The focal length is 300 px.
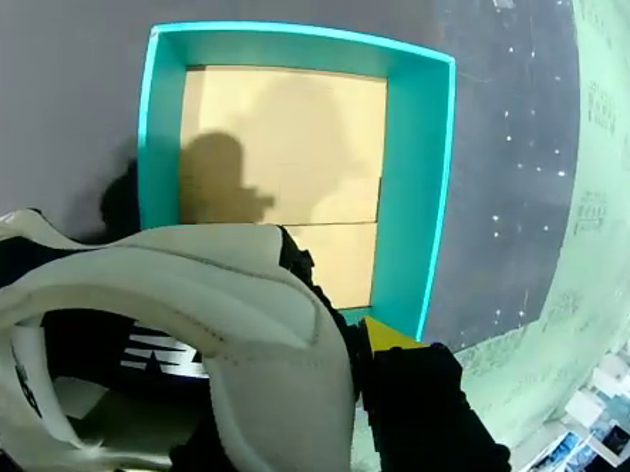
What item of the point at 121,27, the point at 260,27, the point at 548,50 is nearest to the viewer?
the point at 260,27

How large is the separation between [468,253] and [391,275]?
0.215 metres

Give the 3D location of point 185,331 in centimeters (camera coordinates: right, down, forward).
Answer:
(-3.5, 2.6, 7.3)

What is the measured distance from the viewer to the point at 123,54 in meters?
0.284

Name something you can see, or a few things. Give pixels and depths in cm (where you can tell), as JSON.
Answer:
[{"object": "shoebox", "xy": [425, 182], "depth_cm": 32.0}, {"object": "white shoe", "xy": [162, 351]}]

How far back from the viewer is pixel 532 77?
43.2 cm

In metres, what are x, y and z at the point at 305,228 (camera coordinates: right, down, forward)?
(-0.014, -0.011, 0.415)

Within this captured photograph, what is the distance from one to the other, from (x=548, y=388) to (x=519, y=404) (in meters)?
0.600

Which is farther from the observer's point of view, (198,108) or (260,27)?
(198,108)

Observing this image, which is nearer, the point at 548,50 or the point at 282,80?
the point at 282,80

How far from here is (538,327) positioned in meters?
1.936

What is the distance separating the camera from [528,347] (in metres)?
2.005

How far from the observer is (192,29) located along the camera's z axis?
0.633 feet

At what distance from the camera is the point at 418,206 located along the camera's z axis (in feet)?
1.102

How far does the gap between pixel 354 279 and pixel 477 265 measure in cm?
26.8

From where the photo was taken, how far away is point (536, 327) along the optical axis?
1941 mm

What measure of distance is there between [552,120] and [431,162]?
464 millimetres

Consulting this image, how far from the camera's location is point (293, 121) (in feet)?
1.200
